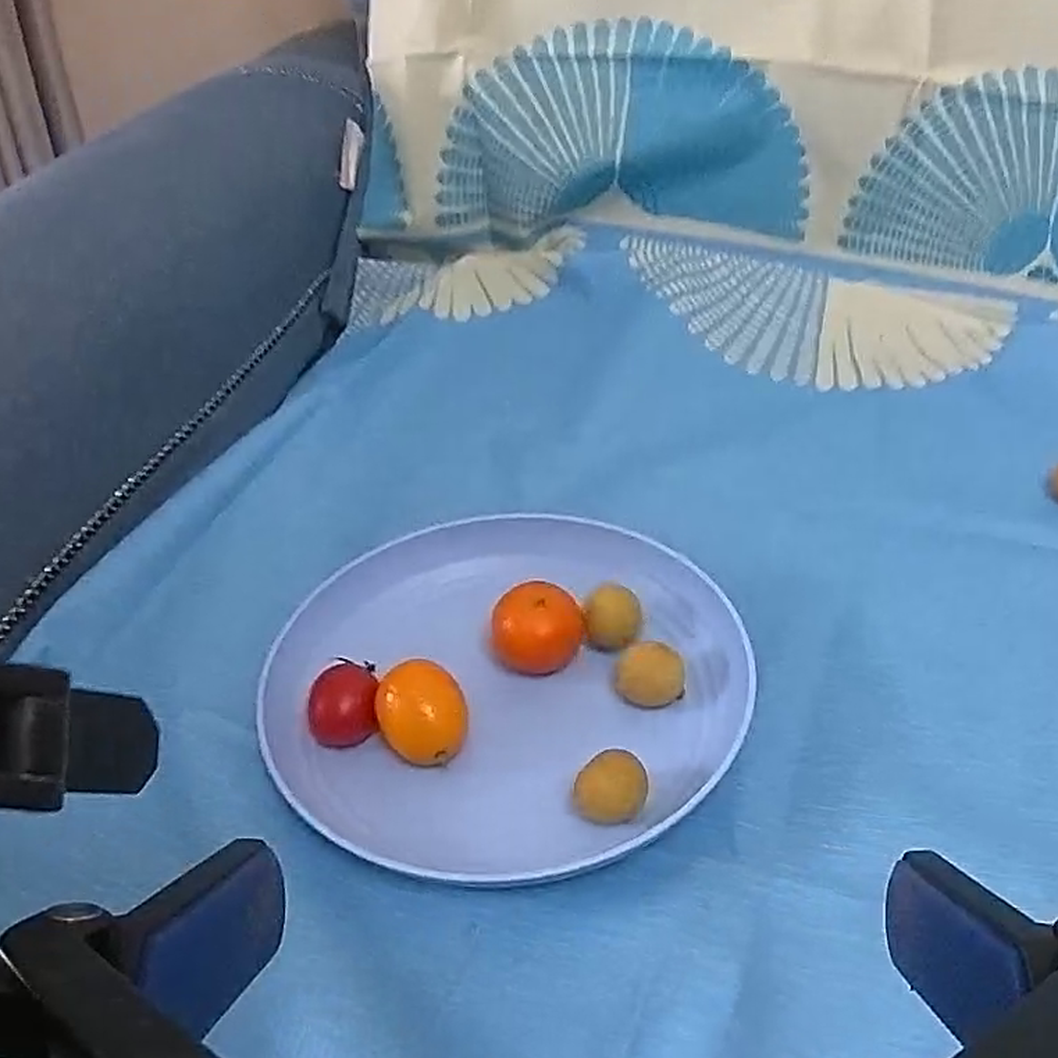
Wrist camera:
So which one is bigger in real life, the plate at column 485, row 820 or the orange at column 416, row 701?
=> The plate.
In camera terms, the target is the red tomato at column 338, row 708: what left/right, up/down and forward/back move should the orange at column 416, row 701 make to get there? Measure in cm.
=> Left: 3.2 centimeters / down: 0.4 centimeters / forward: 1.0 centimeters.
right or left: where does the small yellow fruit at column 609, row 788 have to go to get to the red tomato at column 338, row 708?
=> Left.
what's the camera-frame offset from the small yellow fruit at column 609, row 788 to the plate at column 485, row 820 (left/right, up/down, forward/back)? Measure in cm.
=> Left: 4.5 centimeters / down: 1.4 centimeters / forward: 1.3 centimeters.
